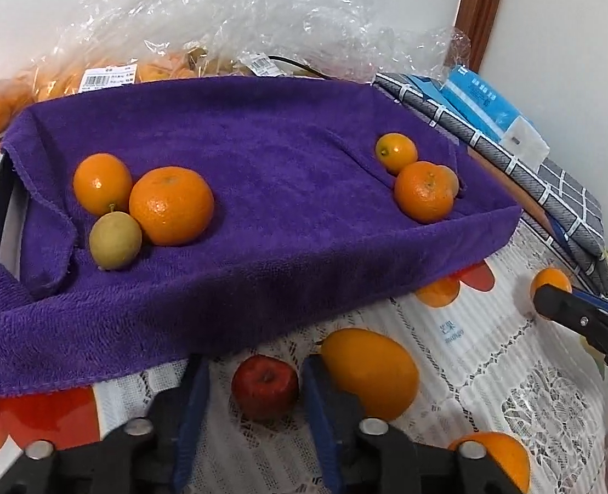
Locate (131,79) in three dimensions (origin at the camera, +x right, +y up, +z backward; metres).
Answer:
(-0.151, 0.160, -0.253)

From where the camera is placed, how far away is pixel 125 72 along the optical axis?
0.253m

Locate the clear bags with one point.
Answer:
[205, 7]

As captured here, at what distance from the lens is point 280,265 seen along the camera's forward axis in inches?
4.53

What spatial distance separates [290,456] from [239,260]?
8.9 centimetres

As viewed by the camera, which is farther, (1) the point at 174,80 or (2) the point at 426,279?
(1) the point at 174,80

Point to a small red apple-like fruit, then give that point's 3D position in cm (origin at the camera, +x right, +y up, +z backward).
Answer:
(265, 386), at (-1.2, -4.6, -10.4)

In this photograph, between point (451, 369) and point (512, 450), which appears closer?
point (512, 450)

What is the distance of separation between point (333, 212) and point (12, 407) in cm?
19.1

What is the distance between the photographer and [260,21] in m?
0.335

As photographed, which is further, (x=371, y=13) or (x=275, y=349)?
(x=371, y=13)

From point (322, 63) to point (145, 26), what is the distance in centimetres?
20.3

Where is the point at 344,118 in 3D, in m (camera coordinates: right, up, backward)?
(0.039, 0.118, -0.295)

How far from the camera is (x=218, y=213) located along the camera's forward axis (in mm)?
176

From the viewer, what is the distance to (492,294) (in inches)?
7.73

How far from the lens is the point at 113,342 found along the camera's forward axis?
0.301 feet

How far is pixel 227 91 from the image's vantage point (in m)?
0.257

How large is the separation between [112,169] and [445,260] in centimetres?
18.1

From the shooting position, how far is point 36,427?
79mm
